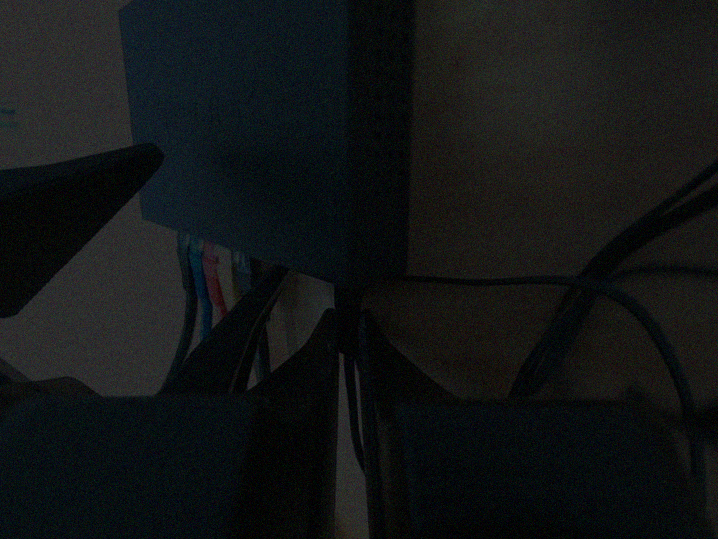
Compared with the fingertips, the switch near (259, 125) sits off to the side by 1 in left.
